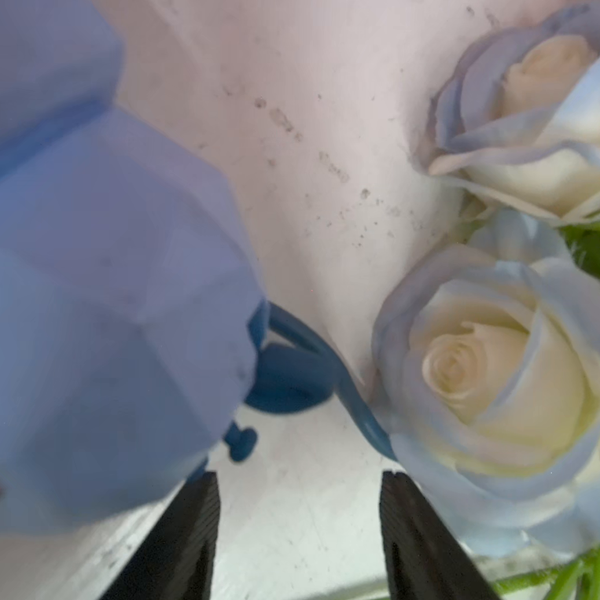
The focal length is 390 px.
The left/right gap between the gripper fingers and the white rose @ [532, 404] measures 0.056 m right.
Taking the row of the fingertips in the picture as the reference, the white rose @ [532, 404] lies above it.
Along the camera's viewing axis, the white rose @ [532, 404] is 0.091 m out.
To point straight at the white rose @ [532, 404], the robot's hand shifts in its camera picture up.
